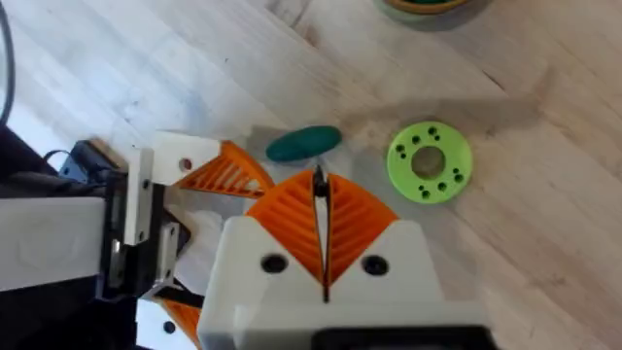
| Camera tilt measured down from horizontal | 74° |
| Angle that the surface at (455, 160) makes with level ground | 4° |
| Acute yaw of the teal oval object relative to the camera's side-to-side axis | 15° |
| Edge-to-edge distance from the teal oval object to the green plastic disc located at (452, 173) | 5.3 centimetres |
